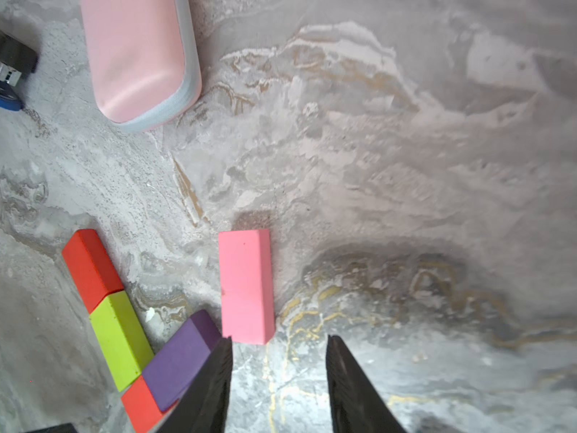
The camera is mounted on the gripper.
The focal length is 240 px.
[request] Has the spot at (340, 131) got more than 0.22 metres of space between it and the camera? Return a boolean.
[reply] false
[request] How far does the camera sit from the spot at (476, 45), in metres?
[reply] 0.116 metres
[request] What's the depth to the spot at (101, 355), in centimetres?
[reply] 20.8 centimetres
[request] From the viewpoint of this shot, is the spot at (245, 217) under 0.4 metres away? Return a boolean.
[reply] true
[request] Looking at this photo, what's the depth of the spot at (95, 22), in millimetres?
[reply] 153 millimetres
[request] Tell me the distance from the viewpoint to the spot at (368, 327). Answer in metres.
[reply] 0.131 metres
